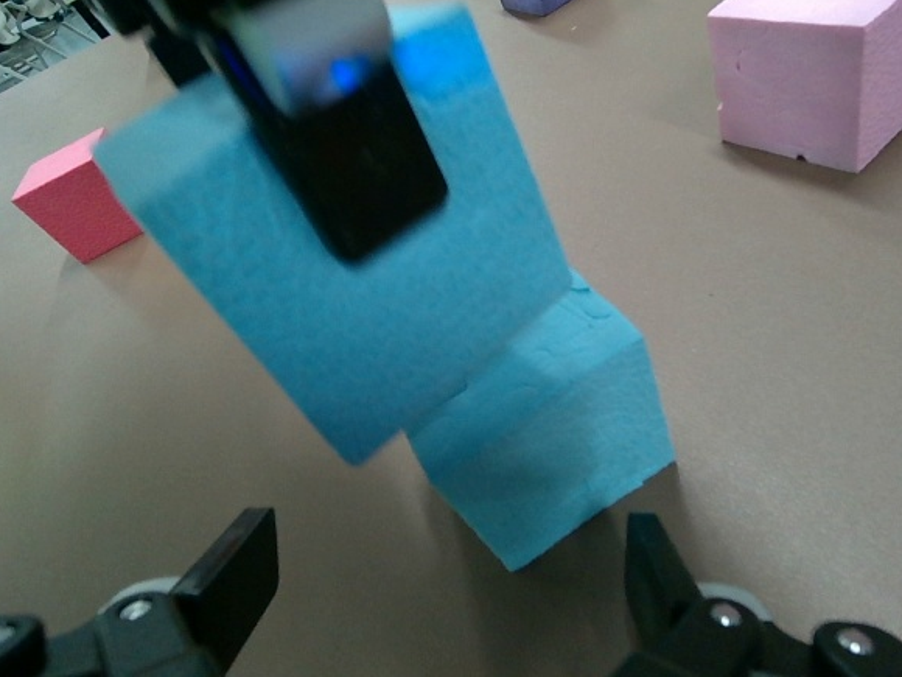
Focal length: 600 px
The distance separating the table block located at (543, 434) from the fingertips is 4 cm.
